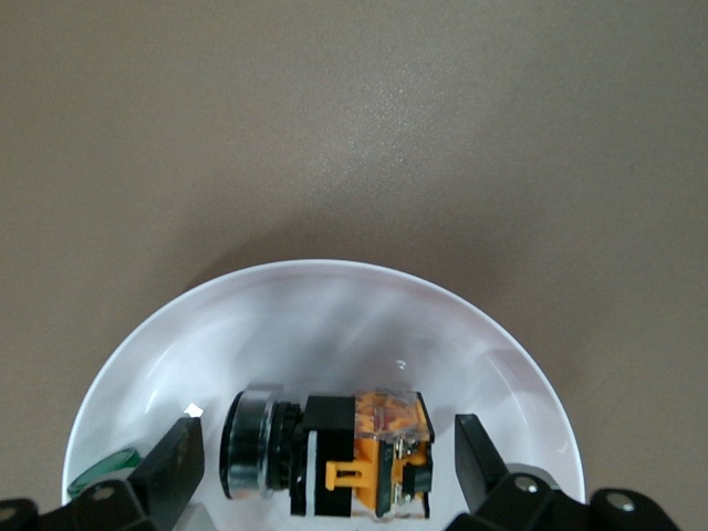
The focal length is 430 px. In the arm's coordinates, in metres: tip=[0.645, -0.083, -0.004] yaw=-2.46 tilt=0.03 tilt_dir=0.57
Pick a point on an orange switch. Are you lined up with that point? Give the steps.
Orange switch: pixel (332, 457)
Going straight down, the gripper lands at: (328, 423)
Offset right in the image ~ 0.004 m
Offset up in the image ~ 0.003 m
Image right, in the arm's axes = (cos(yaw), sin(yaw)) = (cos(-2.46), sin(-2.46)) = (-0.777, -0.630)
Image up, in the arm's axes = (-sin(yaw), cos(yaw)) = (0.630, -0.777)
Move = offset right * image right + offset up * image up = 0.004 * (-0.777, -0.630) + 0.003 * (0.630, -0.777) = (-0.001, -0.005) m
New position = tip + move = (0.645, -0.083) + (-0.001, -0.005) = (0.644, -0.088) m
Distance to move = sqrt((-0.001)**2 + (-0.005)**2) = 0.005 m
Lined up (within 0.02 m)? 0.005 < 0.02, so yes
